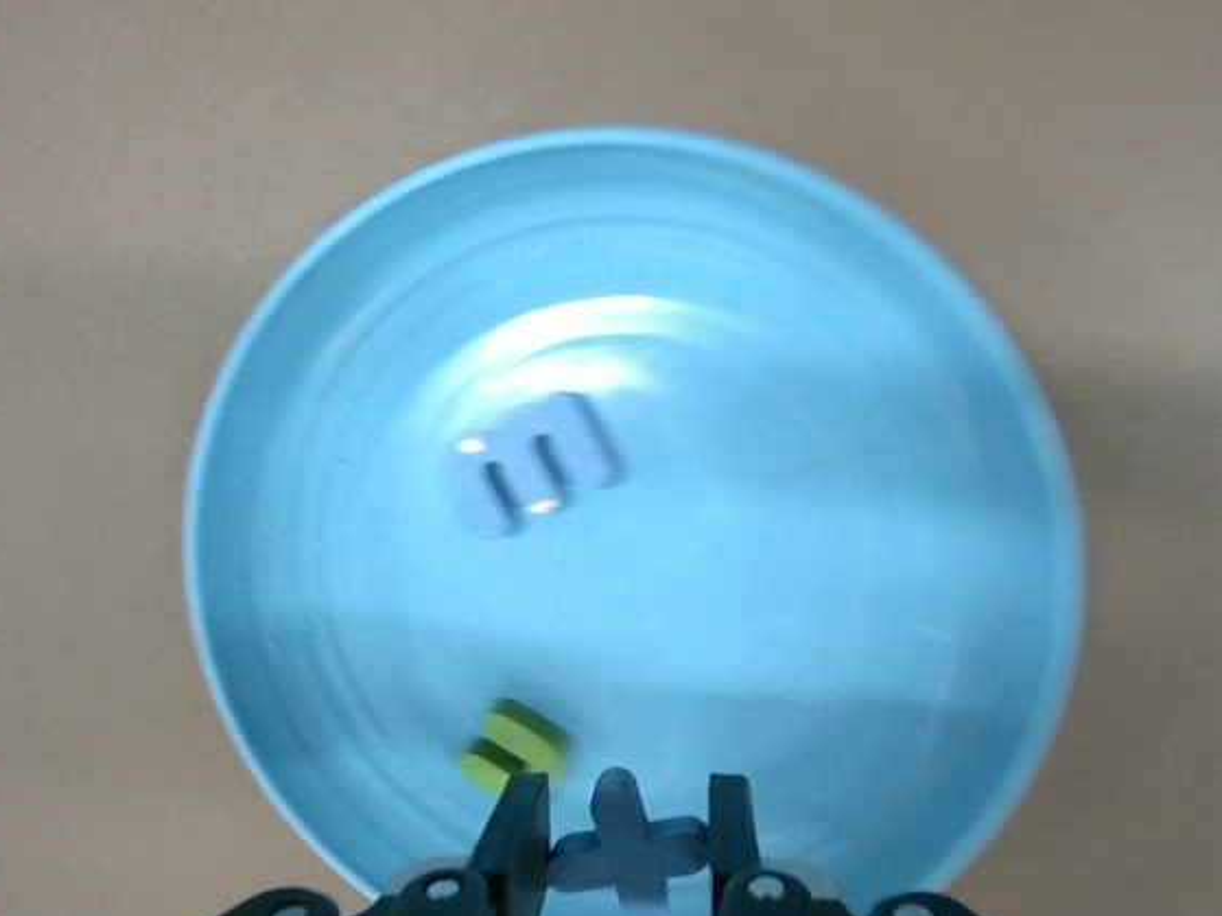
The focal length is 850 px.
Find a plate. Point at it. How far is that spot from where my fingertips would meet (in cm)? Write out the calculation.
Where the fingertips would meet: pixel (624, 854), depth ≈ 16.4 cm
Plate: pixel (847, 549), depth ≈ 20.3 cm
Ahead = object depth - fingertip depth = 20.3 - 16.4 = 3.9 cm
Right of the fingertips ≈ 5.1 cm
Down from the fingertips ≈ -5.8 cm
Total distance = sqrt(ahead^2 + right^2 + down^2) = sqrt(3.9^2 + 5.1^2 + (-5.8)^2) = 8.7 cm
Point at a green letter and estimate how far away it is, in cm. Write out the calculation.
Position in the image: (512, 746)
Edge pixels: (494, 794), (541, 715)
Size in the image = sqrt((541 - 494)^2 + (794 - 715)^2) = 92 px
Actual size ≈ 2.5 cm
Depth = focal length * actual size / size in the image = 850 * 2.5 / 92 = 23.1 cm
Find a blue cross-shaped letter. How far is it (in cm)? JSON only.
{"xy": [621, 855], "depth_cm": 14.1}
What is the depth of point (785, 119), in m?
0.187
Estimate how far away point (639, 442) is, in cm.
20.2
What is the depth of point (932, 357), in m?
0.180
